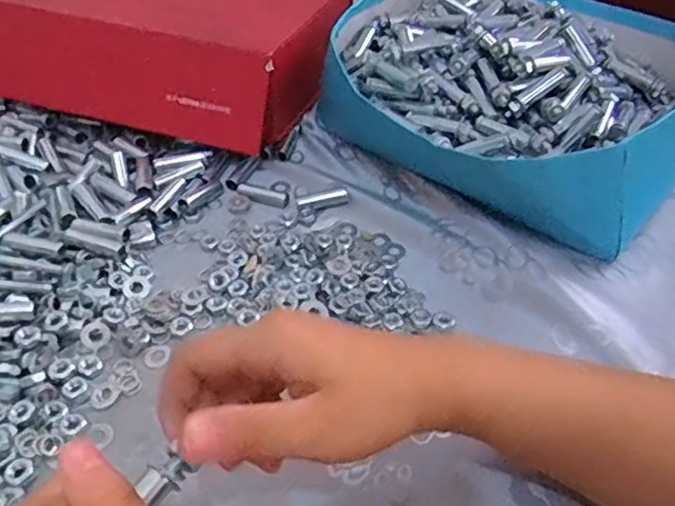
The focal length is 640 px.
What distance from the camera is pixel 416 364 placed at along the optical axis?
27.5 centimetres

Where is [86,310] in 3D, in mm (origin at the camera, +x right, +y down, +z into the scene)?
(-156, 35, 417)

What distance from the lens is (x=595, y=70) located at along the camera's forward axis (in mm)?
505

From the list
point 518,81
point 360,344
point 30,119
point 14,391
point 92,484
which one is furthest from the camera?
point 30,119

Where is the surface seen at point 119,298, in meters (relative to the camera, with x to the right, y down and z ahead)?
(-0.139, 0.029, 0.427)

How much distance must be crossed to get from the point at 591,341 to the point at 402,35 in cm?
27.5

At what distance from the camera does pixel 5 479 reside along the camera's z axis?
0.343m

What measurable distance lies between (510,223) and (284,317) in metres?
0.241

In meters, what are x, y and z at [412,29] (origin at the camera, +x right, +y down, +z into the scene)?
(0.067, -0.198, 0.551)

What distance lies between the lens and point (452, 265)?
1.460ft

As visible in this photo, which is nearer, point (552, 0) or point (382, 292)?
point (382, 292)

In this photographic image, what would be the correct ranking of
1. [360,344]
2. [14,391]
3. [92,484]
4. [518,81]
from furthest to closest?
1. [518,81]
2. [14,391]
3. [360,344]
4. [92,484]

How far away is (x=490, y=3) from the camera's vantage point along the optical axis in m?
0.558

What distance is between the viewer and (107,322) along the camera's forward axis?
413 millimetres

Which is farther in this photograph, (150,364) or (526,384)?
(150,364)

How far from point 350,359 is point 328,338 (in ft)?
0.046

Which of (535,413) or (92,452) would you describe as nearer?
(92,452)

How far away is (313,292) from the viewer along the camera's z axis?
1.383ft

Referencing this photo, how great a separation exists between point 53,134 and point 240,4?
198 mm

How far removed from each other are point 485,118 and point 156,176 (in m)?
0.255

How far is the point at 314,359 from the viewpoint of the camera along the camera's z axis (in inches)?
10.15

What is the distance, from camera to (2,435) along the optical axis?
358 mm

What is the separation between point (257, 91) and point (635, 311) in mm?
317
